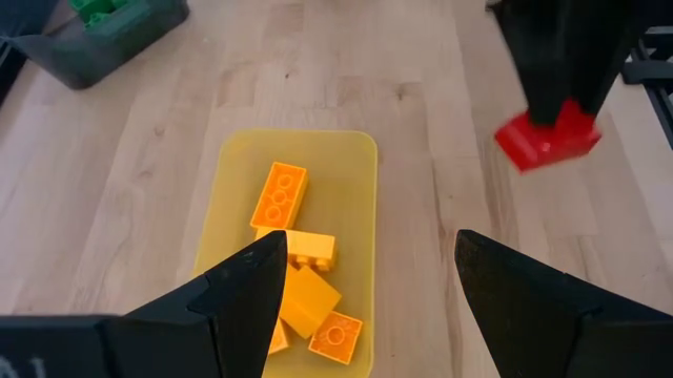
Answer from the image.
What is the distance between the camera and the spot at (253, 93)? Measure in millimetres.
Approximately 374 millimetres.
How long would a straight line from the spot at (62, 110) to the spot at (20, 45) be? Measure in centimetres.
It's about 6.9 centimetres.
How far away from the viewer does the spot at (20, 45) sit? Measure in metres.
I'd say 0.335 metres.
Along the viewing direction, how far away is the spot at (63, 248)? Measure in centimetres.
About 31.1 centimetres.
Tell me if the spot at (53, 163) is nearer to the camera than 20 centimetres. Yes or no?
No
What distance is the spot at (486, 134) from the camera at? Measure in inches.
It's roughly 13.3 inches from the lens.
